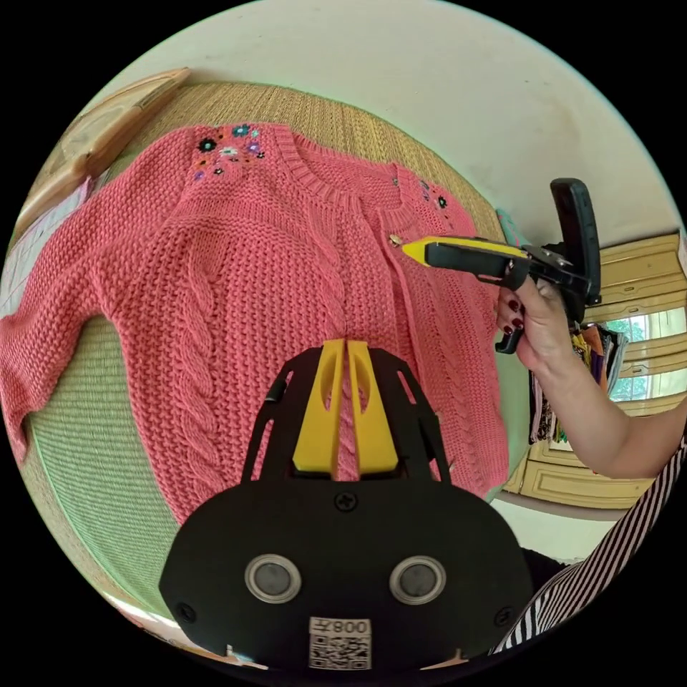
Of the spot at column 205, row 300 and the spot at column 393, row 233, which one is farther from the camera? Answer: the spot at column 393, row 233
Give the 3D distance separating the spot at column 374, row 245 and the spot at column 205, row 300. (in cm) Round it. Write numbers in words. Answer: fourteen centimetres
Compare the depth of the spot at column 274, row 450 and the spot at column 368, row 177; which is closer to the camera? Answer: the spot at column 274, row 450
